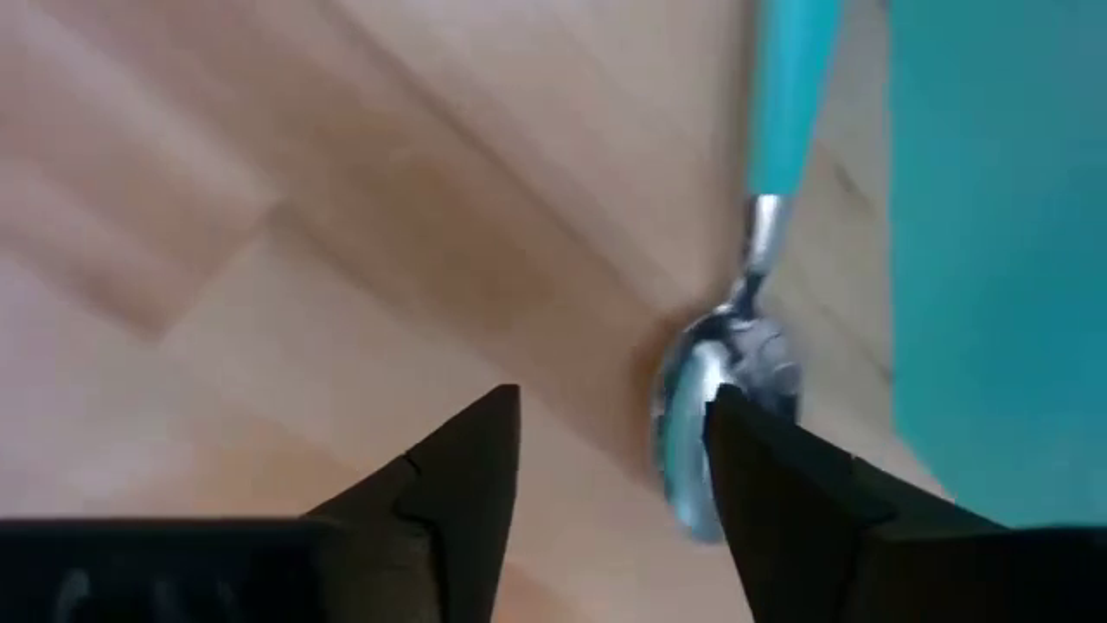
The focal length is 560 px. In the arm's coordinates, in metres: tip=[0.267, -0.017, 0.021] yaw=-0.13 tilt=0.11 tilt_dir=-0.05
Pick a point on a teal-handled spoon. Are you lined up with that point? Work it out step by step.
Teal-handled spoon: at (735, 329)
Going straight down, the gripper lands at: (590, 351)
Offset right in the image ~ 0.035 m
Offset up in the image ~ 0.006 m
Image right, in the arm's axes = (cos(yaw), sin(yaw)) = (cos(-0.13), sin(-0.13)) = (0.992, -0.130)
Image up, in the arm's axes = (-sin(yaw), cos(yaw)) = (0.130, 0.992)
Move = offset right * image right + offset up * image up = 0.035 * (0.992, -0.130) + 0.006 * (0.130, 0.992) = (0.036, 0.001) m
Goal = tip + move = (0.267, -0.017) + (0.036, 0.001) = (0.303, -0.016) m
Distance to move = sqrt(0.036**2 + 0.001**2) = 0.036 m
Lined up (within 0.02 m)? 0.036 >= 0.02, so no
